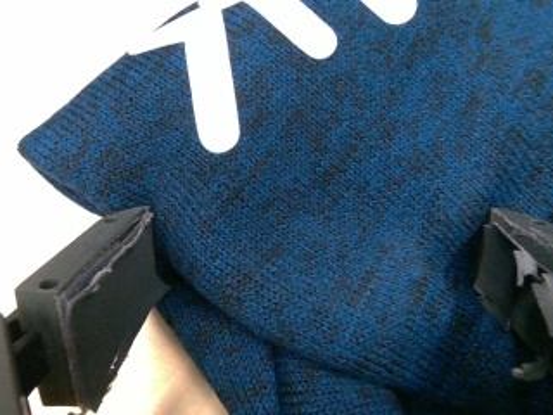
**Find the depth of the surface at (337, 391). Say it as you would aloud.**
nine centimetres

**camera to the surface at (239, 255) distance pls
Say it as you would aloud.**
nine centimetres

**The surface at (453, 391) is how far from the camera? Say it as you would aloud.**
nine centimetres

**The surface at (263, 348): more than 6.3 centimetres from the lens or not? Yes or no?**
yes

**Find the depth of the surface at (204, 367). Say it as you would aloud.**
nine centimetres

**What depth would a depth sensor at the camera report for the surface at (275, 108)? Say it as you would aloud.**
ten centimetres

